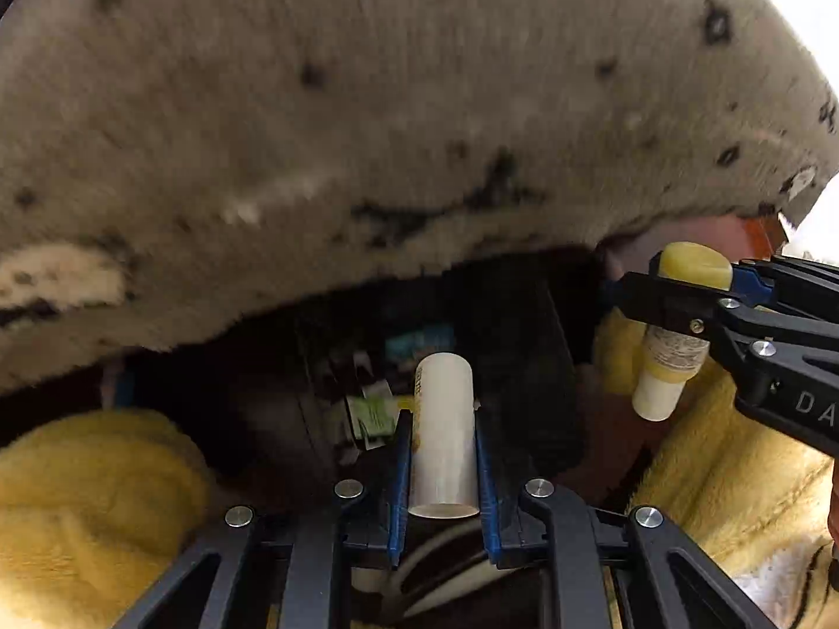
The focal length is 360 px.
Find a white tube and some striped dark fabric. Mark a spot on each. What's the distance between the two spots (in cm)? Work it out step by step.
White tube: pixel (443, 432), depth ~ 10.0 cm
Striped dark fabric: pixel (445, 574), depth ~ 27.5 cm
Gap across the image ~ 19.4 cm
Depth gap = 27.5 - 10.0 = 17.5 cm
Total distance = sqrt(gap across the image**2 + depth gap**2) = sqrt(19.4**2 + 17.5**2) = 26.1 cm
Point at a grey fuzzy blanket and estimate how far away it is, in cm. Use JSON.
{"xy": [328, 128], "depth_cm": 9.0}
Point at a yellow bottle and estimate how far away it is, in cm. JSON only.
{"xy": [676, 350], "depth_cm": 12.1}
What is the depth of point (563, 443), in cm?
28.4
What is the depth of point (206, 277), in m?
0.130
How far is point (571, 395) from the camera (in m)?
0.287
